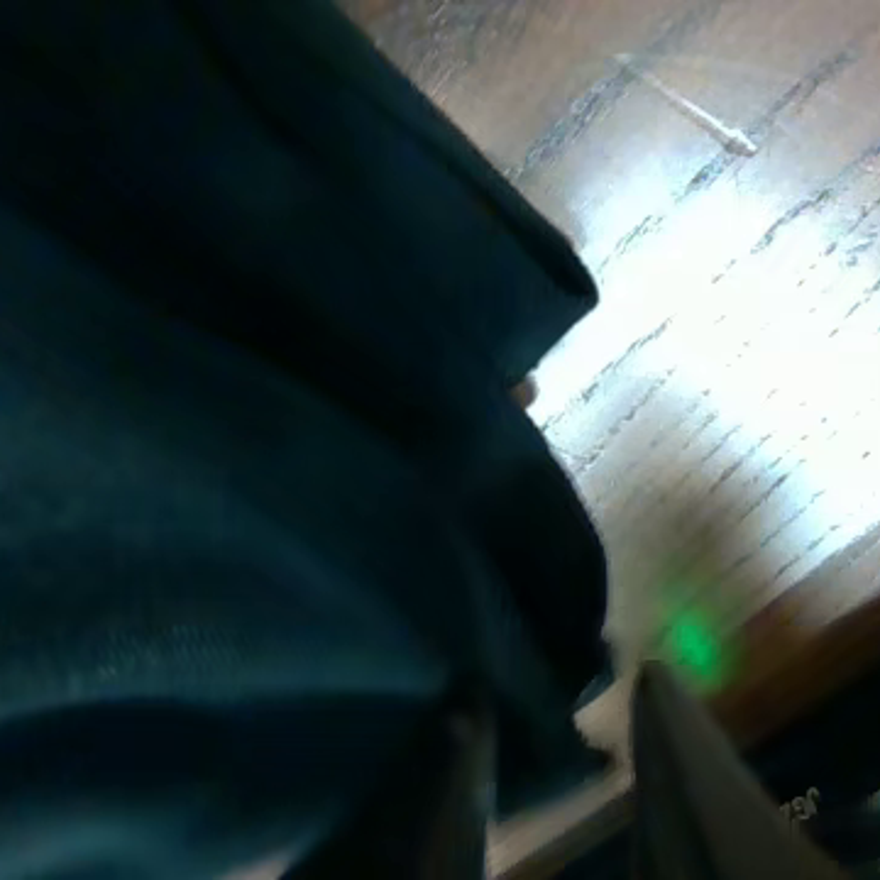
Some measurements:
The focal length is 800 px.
Based on the wrist camera, what up or down move of the end effector aligns it with the black garment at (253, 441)?
A. up: 0.8 inches B. down: 0.8 inches
A.
State whether the black garment appears left or right of the gripper.
A. right B. left
B.
how much further does the gripper need to advance to be level with the black garment
A. 2.3 inches B. 6.3 inches C. 1.4 inches D. 3.8 inches
C.
